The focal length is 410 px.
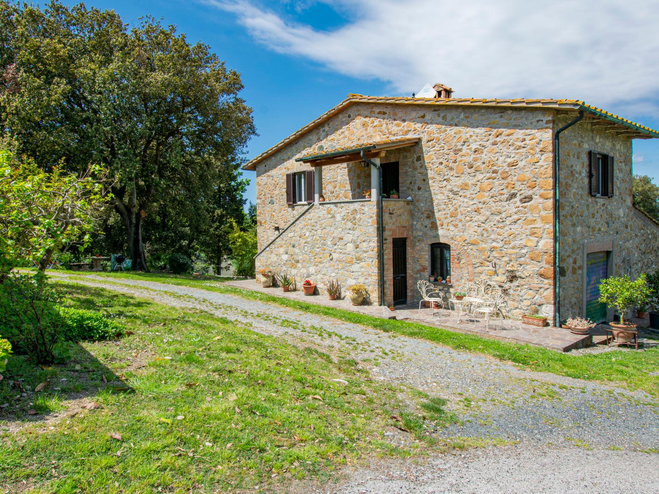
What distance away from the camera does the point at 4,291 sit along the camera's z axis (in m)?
5.86

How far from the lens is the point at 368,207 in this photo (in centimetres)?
1430

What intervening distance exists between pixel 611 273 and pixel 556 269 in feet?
15.0

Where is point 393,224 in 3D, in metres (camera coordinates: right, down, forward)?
(2.28, -0.81, 14.64)

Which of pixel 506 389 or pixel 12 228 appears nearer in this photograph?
pixel 12 228

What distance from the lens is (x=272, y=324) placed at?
1066 centimetres

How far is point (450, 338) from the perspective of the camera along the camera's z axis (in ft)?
33.2

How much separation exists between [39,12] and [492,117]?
75.3 ft

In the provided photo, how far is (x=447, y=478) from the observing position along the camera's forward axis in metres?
4.44

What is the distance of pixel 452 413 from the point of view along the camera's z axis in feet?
20.3

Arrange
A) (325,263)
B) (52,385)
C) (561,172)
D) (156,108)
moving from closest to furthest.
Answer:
(52,385), (561,172), (325,263), (156,108)

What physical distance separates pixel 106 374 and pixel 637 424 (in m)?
7.82

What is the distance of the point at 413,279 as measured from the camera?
15399 millimetres

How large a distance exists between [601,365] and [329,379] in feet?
20.8

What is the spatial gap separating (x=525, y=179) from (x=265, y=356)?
367 inches

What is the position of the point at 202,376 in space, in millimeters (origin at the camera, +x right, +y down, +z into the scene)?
(-1867, 1893, 6078)

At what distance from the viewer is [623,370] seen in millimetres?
8952

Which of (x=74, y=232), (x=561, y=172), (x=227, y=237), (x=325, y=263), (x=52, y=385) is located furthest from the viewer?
(x=227, y=237)

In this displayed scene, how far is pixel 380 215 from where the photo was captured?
1397 centimetres

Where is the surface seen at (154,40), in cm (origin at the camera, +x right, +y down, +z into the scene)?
(-975, -1148, 2251)

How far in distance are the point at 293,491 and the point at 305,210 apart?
514 inches

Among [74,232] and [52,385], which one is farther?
[74,232]

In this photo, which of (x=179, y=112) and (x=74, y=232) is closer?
(x=74, y=232)
